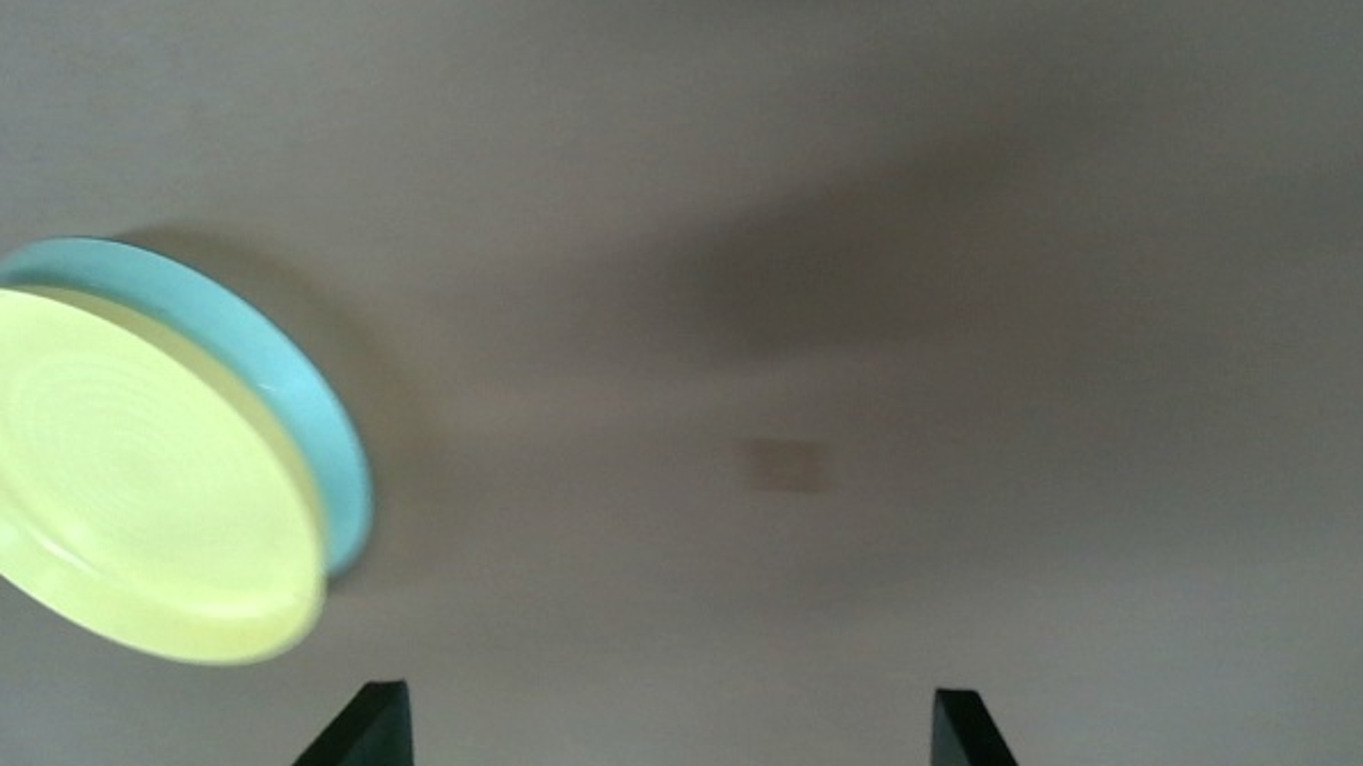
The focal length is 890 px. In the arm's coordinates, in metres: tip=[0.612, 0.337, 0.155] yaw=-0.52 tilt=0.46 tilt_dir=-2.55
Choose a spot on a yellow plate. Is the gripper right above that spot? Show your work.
Yellow plate: pixel (145, 520)
Spot straight below the gripper: (797, 333)
Offset right in the picture: about -0.278 m
Offset up in the picture: about -0.105 m
Picture right, in the arm's axes = (cos(yaw), sin(yaw)) = (cos(-0.52), sin(-0.52)) = (0.868, -0.497)
Picture up, in the arm's axes = (-sin(yaw), cos(yaw)) = (0.497, 0.868)
Move = offset right * picture right + offset up * picture up = -0.278 * (0.868, -0.497) + (-0.105) * (0.497, 0.868) = (-0.293, 0.047) m
Target = tip + move = (0.612, 0.337) + (-0.293, 0.047) = (0.319, 0.384) m
Distance to move = sqrt((-0.293)^2 + 0.047^2) = 0.297 m
Lined up (within 0.02 m)? 0.297 >= 0.02, so no
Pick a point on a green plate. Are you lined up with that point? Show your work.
Green plate: pixel (325, 421)
Spot straight below the gripper: (797, 333)
Offset right in the picture: about -0.183 m
Offset up in the picture: about -0.051 m
Picture right, in the arm's axes = (cos(yaw), sin(yaw)) = (cos(-0.52), sin(-0.52)) = (0.868, -0.497)
Picture up, in the arm's axes = (-sin(yaw), cos(yaw)) = (0.497, 0.868)
Move = offset right * picture right + offset up * picture up = -0.183 * (0.868, -0.497) + (-0.051) * (0.497, 0.868) = (-0.184, 0.047) m
Target = tip + move = (0.612, 0.337) + (-0.184, 0.047) = (0.428, 0.384) m
Distance to move = sqrt((-0.184)^2 + 0.047^2) = 0.190 m
Lined up (within 0.02 m)? 0.190 >= 0.02, so no
